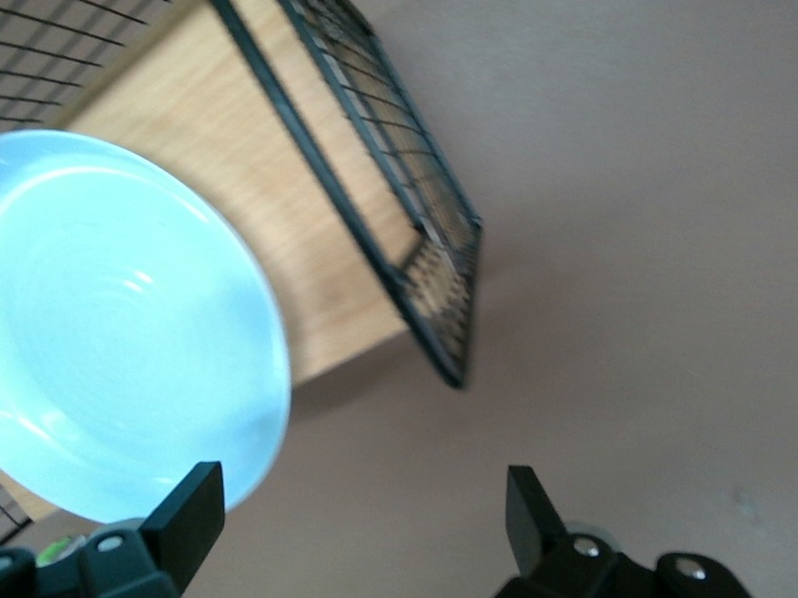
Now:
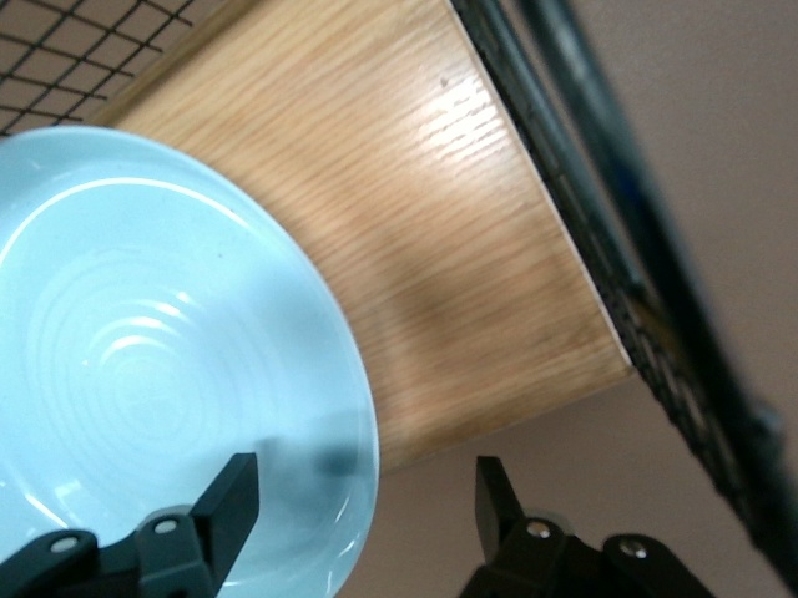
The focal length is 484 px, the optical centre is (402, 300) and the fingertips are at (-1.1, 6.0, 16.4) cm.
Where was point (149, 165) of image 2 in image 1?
[99, 156]
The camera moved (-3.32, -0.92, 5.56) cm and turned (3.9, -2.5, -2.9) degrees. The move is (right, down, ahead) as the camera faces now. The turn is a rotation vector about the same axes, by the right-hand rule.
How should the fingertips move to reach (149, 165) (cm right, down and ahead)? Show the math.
In image 1: (99, 156)
Lens distortion: small
Corrected for the turn = (99, 156) rotated by (-3.9, 2.5, 2.9) degrees = (139, 180)
Disparity in y = 180 - 165 = 15 px
Pixels from centre = 180 - 300 = -120 px
Depth = (focal length * move down - pixels from centre * move ahead) / disparity = (484 * (-0.92) - (-120) * 5.56) / 15 = (-445.28 - (-667.2)) / 15 = 221.92 / 15 = 14.8 cm
Right of the camera = (x - centre x) * depth / focal length = (149 - 402) * 14.8 / 484 = -7.7 cm
Down from the camera = (y - centre y) * depth / focal length = (165 - 300) * 14.8 / 484 = -4.1 cm
Offset = (right, down, depth) - fingertips = (-7.7, -4.1, 14.8) - (-1.1, 6.0, 16.4) = (-6.6, -10.1, -1.6) cm
Is that point where the fingertips would close? no
